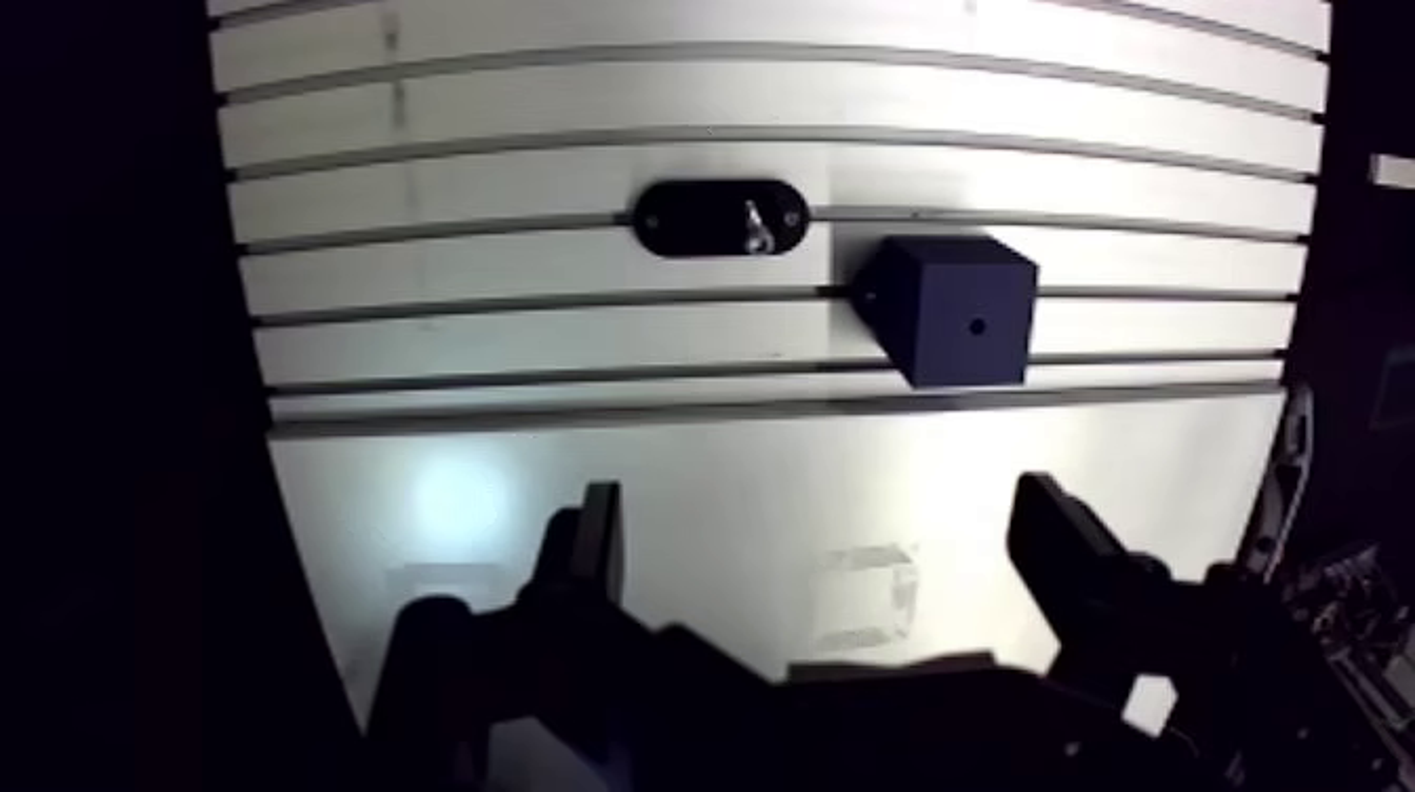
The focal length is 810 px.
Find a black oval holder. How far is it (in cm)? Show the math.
Location: (676, 218)
Edge pixels: (626, 220), (811, 215)
Size in the image = √((811 − 626)² + (220 − 215)²) = 185 px
True size ≈ 10.9 cm
Distance from the camera = focal length × true size / size in the image = 810 × 10.9 / 185 = 47.7 cm
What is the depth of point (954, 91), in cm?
44.8
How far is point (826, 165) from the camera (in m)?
0.47
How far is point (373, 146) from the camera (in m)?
0.44
